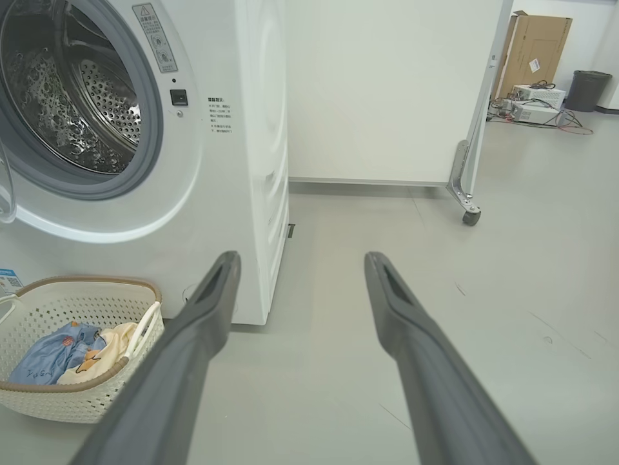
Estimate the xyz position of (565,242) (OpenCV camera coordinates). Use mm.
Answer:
(773, 30, 985)

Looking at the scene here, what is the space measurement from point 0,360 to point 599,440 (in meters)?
0.989

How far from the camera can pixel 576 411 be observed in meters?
0.527

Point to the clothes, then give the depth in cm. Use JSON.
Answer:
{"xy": [52, 352], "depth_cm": 48.8}

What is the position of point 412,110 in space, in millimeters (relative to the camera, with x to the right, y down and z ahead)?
(320, -384, 1042)

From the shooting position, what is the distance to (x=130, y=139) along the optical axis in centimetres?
74.0

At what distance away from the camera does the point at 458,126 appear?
1066 millimetres

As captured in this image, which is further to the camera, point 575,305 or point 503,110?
point 503,110

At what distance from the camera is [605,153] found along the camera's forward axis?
1.749m

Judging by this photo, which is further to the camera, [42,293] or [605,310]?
[605,310]

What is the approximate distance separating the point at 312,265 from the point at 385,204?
458 mm

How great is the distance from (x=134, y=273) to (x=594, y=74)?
3373 mm

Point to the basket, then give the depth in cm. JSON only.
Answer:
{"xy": [38, 400], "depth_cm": 40.1}

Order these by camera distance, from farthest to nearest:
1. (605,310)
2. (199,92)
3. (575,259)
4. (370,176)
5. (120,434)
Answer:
1. (370,176)
2. (575,259)
3. (605,310)
4. (199,92)
5. (120,434)

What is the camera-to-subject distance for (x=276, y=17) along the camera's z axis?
0.604 metres

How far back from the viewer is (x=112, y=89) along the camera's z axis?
0.689m

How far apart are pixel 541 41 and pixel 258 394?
10.946ft

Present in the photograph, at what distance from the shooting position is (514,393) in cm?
55.6

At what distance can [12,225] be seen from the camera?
519 millimetres
